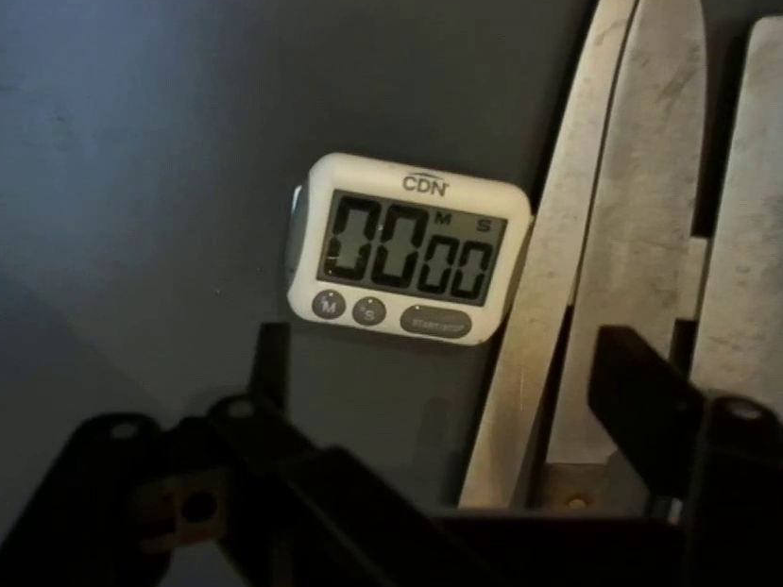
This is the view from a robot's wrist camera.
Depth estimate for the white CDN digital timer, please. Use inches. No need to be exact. 9 in.
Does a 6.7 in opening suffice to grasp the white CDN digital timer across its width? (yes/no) Yes.
